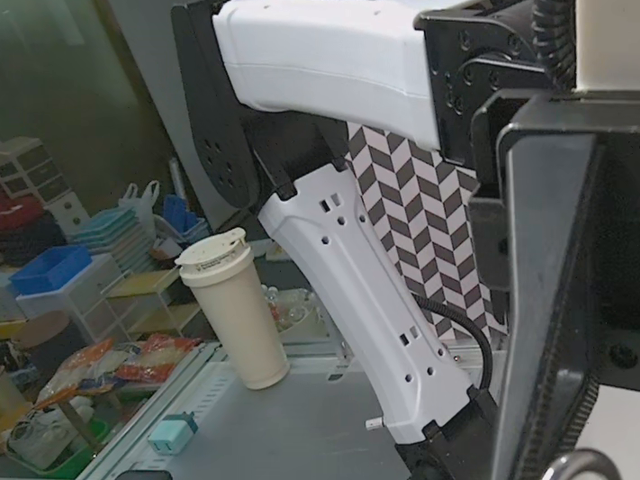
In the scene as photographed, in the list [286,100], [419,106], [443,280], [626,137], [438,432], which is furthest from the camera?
[443,280]

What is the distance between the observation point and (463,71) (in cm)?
24.9

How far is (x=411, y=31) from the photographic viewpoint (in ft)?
0.891

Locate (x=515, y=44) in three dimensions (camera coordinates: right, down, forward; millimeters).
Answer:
(73, -66, 225)

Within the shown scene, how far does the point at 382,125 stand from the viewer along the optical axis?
31.2 cm

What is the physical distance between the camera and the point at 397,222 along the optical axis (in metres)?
0.767

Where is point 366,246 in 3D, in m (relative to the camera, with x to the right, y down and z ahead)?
(0.039, 0.007, 0.452)

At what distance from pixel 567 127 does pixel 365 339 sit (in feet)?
1.102

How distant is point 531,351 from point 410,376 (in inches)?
13.60

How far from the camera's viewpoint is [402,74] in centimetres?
28.4

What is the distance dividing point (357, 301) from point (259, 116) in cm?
13.1

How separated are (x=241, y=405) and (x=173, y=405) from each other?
11.9 cm

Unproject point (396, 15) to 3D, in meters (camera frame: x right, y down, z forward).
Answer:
(0.038, -0.090, 0.285)

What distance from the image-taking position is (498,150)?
0.132 metres

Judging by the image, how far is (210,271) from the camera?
2.608ft

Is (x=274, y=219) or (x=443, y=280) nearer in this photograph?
(x=274, y=219)

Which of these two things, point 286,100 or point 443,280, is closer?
point 286,100

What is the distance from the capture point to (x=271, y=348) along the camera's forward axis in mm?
854

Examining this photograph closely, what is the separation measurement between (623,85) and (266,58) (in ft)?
0.876

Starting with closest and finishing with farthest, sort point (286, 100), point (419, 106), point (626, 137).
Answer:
point (626, 137)
point (419, 106)
point (286, 100)

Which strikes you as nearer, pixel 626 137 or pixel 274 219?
pixel 626 137

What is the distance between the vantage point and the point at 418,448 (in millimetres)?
441

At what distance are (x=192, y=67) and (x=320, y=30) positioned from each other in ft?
0.406
